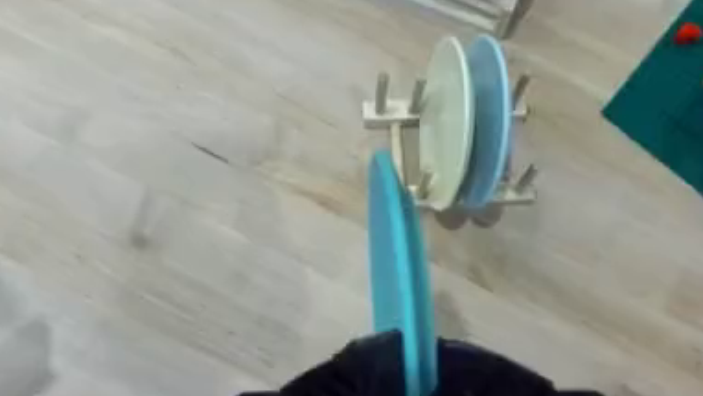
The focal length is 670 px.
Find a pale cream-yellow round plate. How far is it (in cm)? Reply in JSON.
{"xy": [448, 98], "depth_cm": 44.4}
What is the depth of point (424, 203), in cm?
49.8
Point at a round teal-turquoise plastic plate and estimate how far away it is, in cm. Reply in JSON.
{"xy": [484, 52], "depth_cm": 43.5}
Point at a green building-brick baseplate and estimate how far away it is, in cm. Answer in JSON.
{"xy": [659, 109], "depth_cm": 54.1}
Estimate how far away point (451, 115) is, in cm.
43.8
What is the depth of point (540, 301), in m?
0.514
